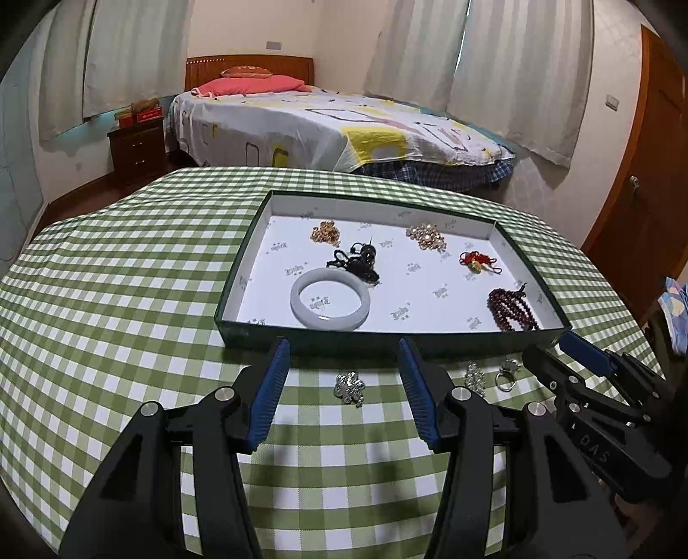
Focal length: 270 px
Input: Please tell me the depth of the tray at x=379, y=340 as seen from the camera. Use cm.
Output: 17.7cm
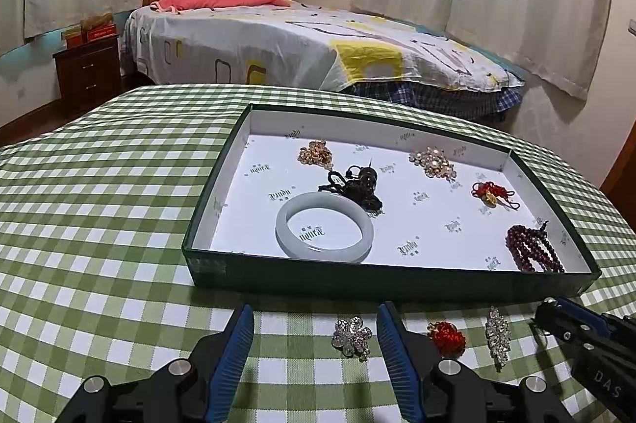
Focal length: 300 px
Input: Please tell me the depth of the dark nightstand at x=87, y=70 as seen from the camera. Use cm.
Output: 130.8cm
